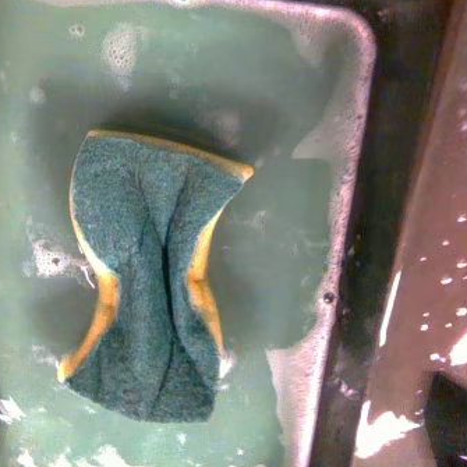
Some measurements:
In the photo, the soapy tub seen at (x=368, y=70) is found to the right of the gripper.
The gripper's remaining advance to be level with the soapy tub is 13.9 centimeters.
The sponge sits 18.4 centimeters from the camera.
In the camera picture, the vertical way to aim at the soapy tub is up.
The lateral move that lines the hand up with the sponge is 2.5 centimeters to the left.
